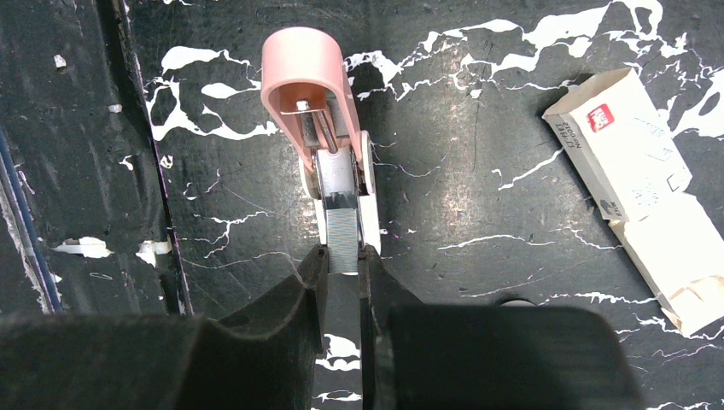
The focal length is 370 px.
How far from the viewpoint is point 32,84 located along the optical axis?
0.169 meters

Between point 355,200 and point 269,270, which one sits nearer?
point 355,200

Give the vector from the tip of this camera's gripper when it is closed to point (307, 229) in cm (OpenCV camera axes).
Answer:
(-1.8, -0.8, 2.9)

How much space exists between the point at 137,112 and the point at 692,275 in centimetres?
25.7

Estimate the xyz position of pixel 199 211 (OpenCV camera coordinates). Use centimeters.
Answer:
(-7.9, 0.1, 17.9)

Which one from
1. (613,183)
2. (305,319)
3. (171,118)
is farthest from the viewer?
(171,118)

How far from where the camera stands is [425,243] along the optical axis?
176 millimetres

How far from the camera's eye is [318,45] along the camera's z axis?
3.60 inches

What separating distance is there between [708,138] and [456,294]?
125 mm

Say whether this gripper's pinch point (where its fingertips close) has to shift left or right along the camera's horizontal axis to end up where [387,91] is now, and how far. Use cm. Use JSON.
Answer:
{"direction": "right", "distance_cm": 1.8}

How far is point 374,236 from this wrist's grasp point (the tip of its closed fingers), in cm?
2.4

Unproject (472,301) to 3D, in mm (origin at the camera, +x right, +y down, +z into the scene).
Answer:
(55, 46, 184)

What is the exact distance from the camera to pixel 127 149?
0.175 metres

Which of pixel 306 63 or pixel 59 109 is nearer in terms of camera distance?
pixel 306 63

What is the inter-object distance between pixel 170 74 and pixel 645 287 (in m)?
0.240

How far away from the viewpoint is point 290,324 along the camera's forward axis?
0.228 ft

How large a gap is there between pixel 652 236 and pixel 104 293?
26.7 centimetres

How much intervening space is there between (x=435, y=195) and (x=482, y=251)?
3.6cm

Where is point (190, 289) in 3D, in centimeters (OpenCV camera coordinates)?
(-9.0, 4.2, 19.3)

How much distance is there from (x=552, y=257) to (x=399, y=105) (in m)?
0.101

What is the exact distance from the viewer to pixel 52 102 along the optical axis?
0.559ft

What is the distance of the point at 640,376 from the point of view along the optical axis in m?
0.190

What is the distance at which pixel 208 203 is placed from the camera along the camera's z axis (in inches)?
6.99

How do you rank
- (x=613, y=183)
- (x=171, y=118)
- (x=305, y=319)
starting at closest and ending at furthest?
1. (x=305, y=319)
2. (x=613, y=183)
3. (x=171, y=118)

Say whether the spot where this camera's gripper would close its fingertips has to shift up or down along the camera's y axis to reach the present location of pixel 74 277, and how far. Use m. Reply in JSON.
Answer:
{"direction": "down", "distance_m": 0.019}

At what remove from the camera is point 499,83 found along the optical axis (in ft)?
0.502

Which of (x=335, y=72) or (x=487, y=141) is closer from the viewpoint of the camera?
(x=335, y=72)
